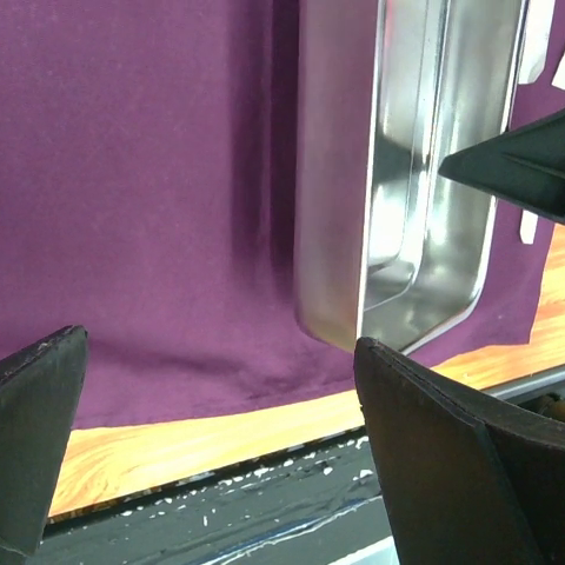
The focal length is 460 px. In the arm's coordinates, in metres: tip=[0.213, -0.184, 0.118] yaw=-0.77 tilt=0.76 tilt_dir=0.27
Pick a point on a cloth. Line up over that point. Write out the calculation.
Cloth: at (54, 165)
Spot straight below the gripper: (133, 277)
Error right in the image ≈ -0.037 m
Error up in the image ≈ 0.056 m
Image right, in the arm's axes = (cos(yaw), sin(yaw)) = (cos(-0.77), sin(-0.77)) = (0.718, -0.696)
Image up, in the arm's axes = (-sin(yaw), cos(yaw)) = (0.696, 0.718)
Move = error right × image right + error up × image up = -0.037 × (0.718, -0.696) + 0.056 × (0.696, 0.718) = (0.012, 0.066) m
Goal = tip + move = (0.213, -0.184) + (0.012, 0.066) = (0.225, -0.118) m
Length of the move = √(0.012² + 0.066²) = 0.067 m
Lined up already (within 0.02 m)? 0.067 ≥ 0.02, so no
